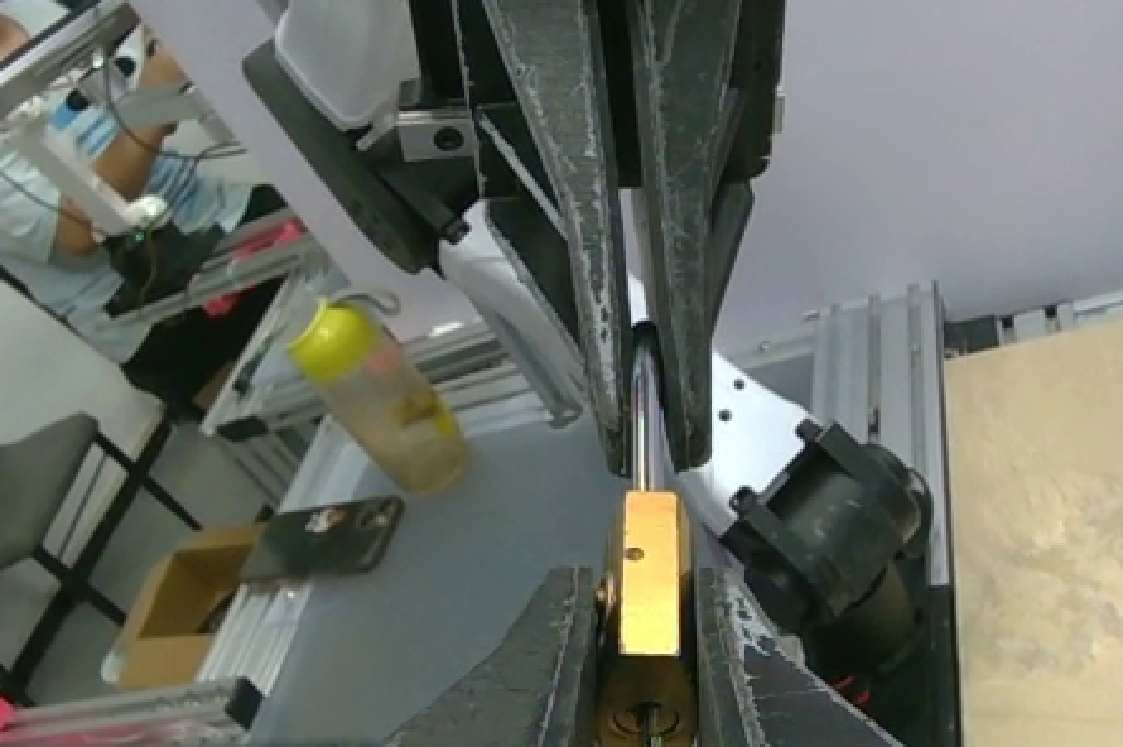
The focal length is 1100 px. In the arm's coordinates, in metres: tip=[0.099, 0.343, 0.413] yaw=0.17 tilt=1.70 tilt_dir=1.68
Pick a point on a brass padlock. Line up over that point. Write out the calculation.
Brass padlock: at (649, 569)
Spot straight below the gripper: below the picture
Error right in the picture ≈ 0.008 m
Error up in the picture ≈ -0.009 m, ignoring height (the point only appears above the landing spot because of the viewpoint)
Picture right, in the arm's axes = (cos(yaw), sin(yaw)) = (cos(0.17), sin(0.17)) = (0.986, 0.169)
Picture up, in the arm's axes = (-sin(yaw), cos(yaw)) = (-0.169, 0.986)
Move = error right · picture right + error up · picture up = 0.008 · (0.986, 0.169) + (-0.009) · (-0.169, 0.986) = (0.009, -0.008) m
Target = tip + move = (0.099, 0.343) + (0.009, -0.008) = (0.108, 0.335) m
Length of the move = √(0.009² + (-0.008)²) = 0.012 m
Already lined up (within 0.02 m)? 0.012 < 0.02, so yes
